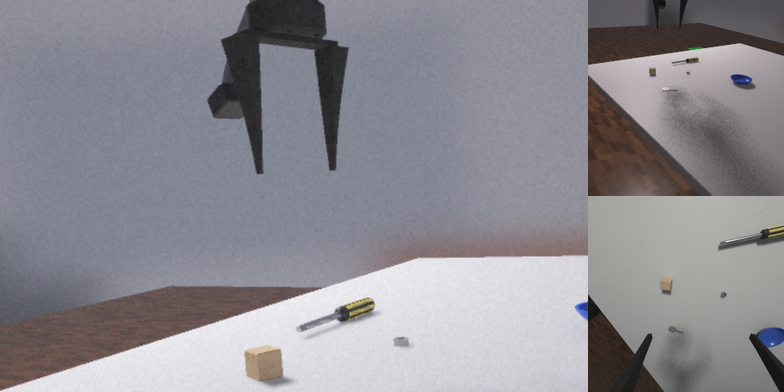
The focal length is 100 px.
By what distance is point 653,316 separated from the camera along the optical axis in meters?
0.307

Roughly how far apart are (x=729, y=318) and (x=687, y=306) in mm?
133

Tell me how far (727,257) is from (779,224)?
0.113 metres

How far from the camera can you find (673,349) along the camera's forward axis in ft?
1.220

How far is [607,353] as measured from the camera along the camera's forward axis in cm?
149.7

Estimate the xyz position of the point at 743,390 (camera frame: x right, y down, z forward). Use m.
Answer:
(0.284, 0.478, 0.492)

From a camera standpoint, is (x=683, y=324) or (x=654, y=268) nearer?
(x=654, y=268)

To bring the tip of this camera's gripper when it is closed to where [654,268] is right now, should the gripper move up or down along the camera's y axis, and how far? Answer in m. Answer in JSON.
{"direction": "up", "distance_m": 0.098}

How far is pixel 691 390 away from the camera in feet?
1.667

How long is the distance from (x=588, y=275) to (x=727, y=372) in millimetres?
594

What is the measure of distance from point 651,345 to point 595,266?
29.4cm

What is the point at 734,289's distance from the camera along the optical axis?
25.7cm

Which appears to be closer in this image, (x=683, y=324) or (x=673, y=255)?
(x=673, y=255)

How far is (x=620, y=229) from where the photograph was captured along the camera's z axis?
21.0cm

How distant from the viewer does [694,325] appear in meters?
0.316

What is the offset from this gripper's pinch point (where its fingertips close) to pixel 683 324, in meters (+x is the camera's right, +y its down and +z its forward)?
(-0.020, 0.056, 0.224)

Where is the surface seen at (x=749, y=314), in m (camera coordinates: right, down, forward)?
(0.186, 0.060, 0.290)

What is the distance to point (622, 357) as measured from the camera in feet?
5.014

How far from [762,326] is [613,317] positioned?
46.2 centimetres

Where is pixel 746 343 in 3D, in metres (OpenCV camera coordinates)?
(0.212, 0.170, 0.343)

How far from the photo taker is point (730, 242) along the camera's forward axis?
0.199 metres

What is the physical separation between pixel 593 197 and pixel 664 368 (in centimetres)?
54.6

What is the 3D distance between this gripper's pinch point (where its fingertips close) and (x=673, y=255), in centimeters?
18.9
